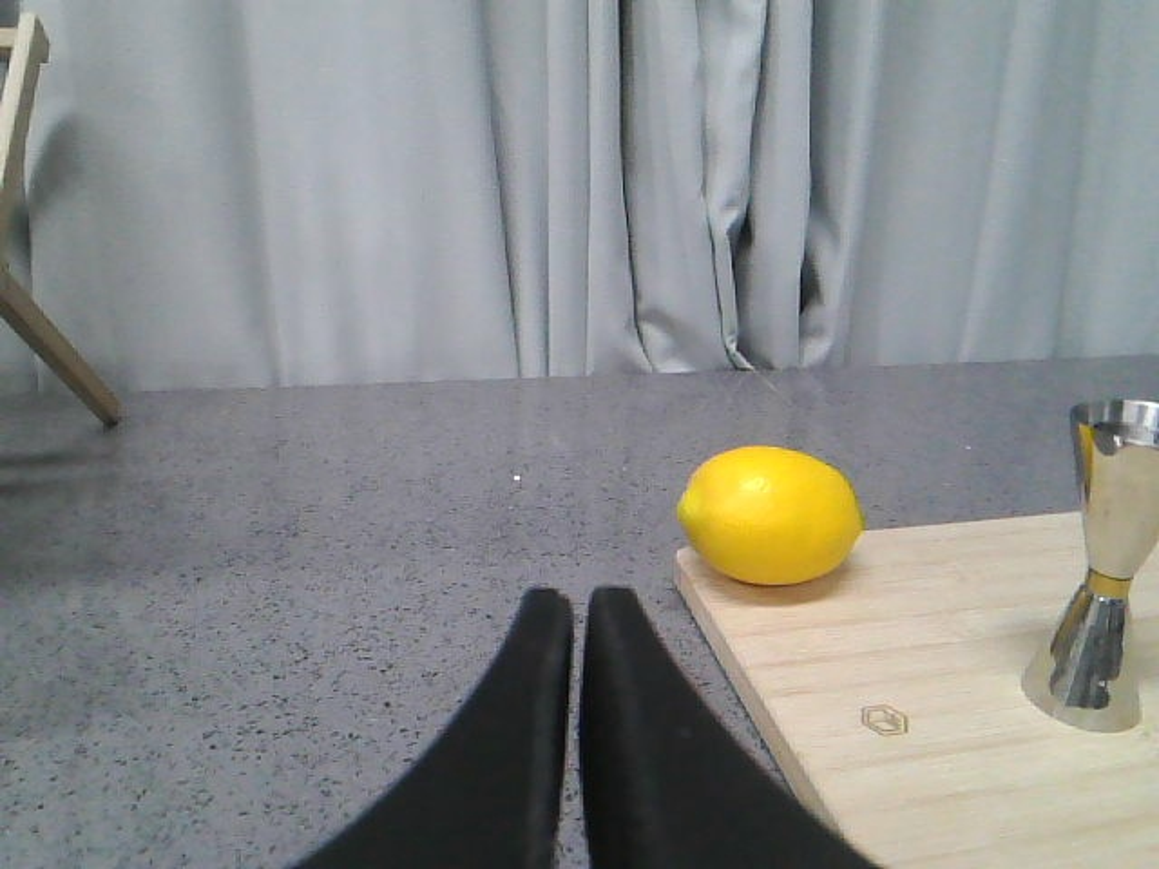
gripper aperture needed for the lemon, in inches?
Answer:
3.2
How far away does the lemon sit from the point where this was shot, in inches?
Answer:
15.1
camera to the jigger distance pls
(in inches)
Answer:
13.1
